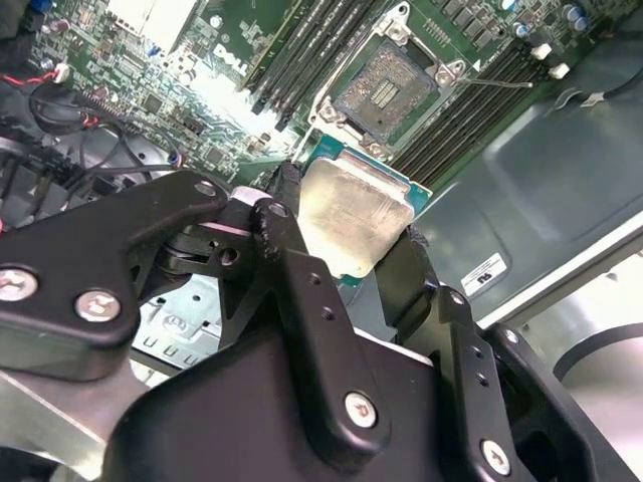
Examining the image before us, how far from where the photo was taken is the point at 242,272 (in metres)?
0.108

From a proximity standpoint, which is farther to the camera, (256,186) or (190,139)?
(256,186)

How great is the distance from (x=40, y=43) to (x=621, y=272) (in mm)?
510

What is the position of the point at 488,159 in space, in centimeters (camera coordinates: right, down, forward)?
(13.1, -6.2, 30.7)

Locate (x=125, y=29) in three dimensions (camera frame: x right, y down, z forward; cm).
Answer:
(-13.2, -14.3, 26.9)

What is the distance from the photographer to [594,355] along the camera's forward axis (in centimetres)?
32.6

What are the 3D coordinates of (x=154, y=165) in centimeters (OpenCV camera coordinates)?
(-13.0, -5.8, 31.2)

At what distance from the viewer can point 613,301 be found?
0.345 meters

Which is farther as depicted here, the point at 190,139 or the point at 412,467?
the point at 190,139

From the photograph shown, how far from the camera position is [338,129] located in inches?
11.83

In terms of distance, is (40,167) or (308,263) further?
(40,167)

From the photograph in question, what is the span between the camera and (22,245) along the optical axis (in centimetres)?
6.1

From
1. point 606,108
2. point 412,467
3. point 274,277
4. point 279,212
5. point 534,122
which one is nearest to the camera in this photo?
point 412,467

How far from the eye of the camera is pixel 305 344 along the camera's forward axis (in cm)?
6.9

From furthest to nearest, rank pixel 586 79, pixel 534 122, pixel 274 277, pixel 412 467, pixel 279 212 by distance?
pixel 534 122, pixel 586 79, pixel 279 212, pixel 274 277, pixel 412 467

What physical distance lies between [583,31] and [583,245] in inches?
6.53

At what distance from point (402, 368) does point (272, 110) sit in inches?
9.54

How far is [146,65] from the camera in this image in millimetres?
282

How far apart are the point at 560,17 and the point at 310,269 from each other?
0.280m

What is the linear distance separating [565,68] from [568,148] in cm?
5.8

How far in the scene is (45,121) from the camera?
292mm

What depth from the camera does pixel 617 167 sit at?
0.691 ft

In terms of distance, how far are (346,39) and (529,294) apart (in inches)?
7.80
